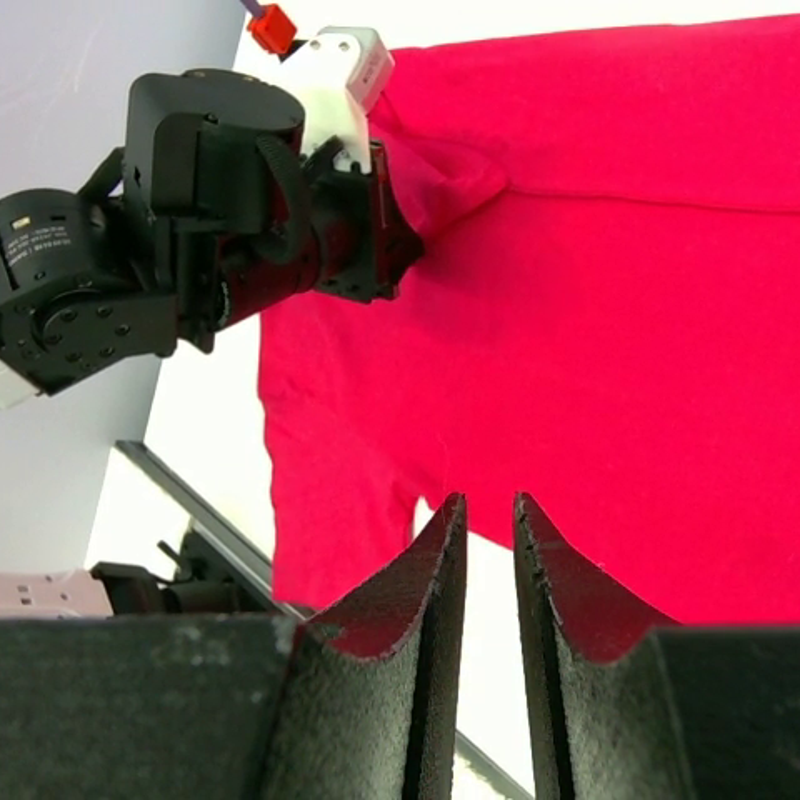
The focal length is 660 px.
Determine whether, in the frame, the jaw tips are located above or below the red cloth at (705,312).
Below

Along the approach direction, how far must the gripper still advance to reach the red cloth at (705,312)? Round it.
~0.20 metres

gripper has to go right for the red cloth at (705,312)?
Yes

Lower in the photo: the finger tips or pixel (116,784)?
Pixel (116,784)

